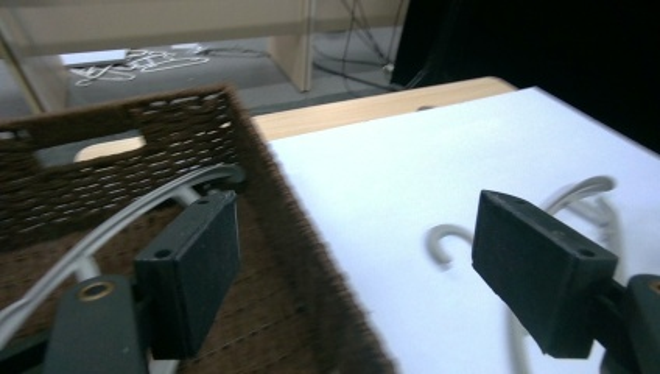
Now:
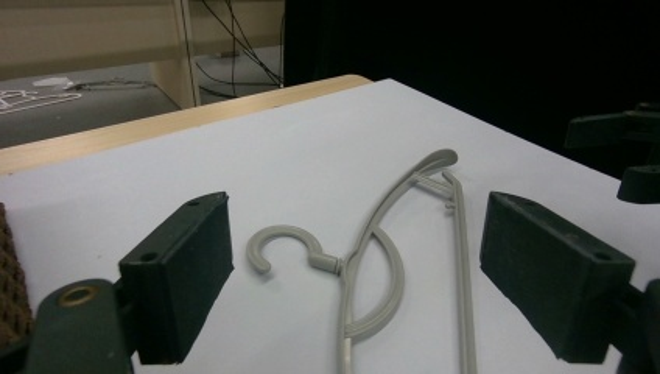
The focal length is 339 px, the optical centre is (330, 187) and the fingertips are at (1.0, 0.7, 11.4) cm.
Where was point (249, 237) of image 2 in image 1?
[425, 231]
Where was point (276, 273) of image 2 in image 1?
[453, 264]
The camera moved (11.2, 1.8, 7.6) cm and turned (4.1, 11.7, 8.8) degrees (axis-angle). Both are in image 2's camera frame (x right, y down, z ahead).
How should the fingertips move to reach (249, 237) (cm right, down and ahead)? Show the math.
Same point in image 1: (425, 231)
Lens distortion: small
With the camera's turn undone = (425, 231) rotated by (-4.1, -11.7, -8.8) degrees = (361, 244)
Parallax in x = 361 − 249 = 112 px
Pixels from centre = 361 − 330 = 31 px
Depth = (focal length × move right − pixels from centre × move ahead) / parallax = (339 × 11.2 − 31 × 7.6) / 112 = (3796.8 − 235.6) / 112 = 3561.2 / 112 = 31.8 cm
Right of the camera = (x − centre x) × depth / focal length = (249 − 330) × 31.8 / 339 = -7.6 cm
Down from the camera = (y − centre y) × depth / focal length = (237 − 187) × 31.8 / 339 = 4.7 cm
Offset = (right, down, depth) − fingertips = (-7.6, 4.7, 31.8) − (1.0, 0.7, 11.4) = (-8.6, 4.0, 20.4) cm
Between the fingers? no
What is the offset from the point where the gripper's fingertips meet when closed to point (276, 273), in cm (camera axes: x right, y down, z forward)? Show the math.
Same point in image 1: (453, 264)
Lens distortion: small
With the camera's turn undone = (453, 264) rotated by (-4.1, -11.7, -8.8) degrees = (392, 271)
Parallax in x = 392 − 276 = 116 px
Pixels from centre = 392 − 330 = 62 px
Depth = (focal length × move right − pixels from centre × move ahead) / parallax = (339 × 11.2 − 62 × 7.6) / 116 = (3796.8 − 471.2) / 116 = 3325.6 / 116 = 28.7 cm
Right of the camera = (x − centre x) × depth / focal length = (276 − 330) × 28.7 / 339 = -4.6 cm
Down from the camera = (y − centre y) × depth / focal length = (273 − 187) × 28.7 / 339 = 7.3 cm
Offset = (right, down, depth) − fingertips = (-4.6, 7.3, 28.7) − (1.0, 0.7, 11.4) = (-5.6, 6.6, 17.3) cm
Between the fingers? no
